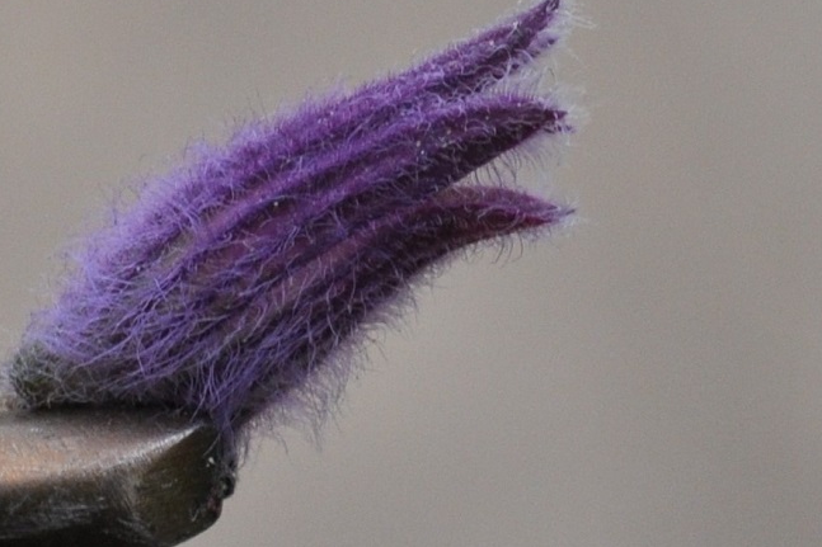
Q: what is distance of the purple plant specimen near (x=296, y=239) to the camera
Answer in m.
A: 0.030
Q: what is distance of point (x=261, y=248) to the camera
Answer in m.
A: 0.030
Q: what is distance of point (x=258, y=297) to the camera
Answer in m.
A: 0.030
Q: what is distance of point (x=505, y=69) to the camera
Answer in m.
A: 0.030
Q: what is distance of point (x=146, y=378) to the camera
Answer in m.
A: 0.031
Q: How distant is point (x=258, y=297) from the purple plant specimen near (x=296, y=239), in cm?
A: 0.1
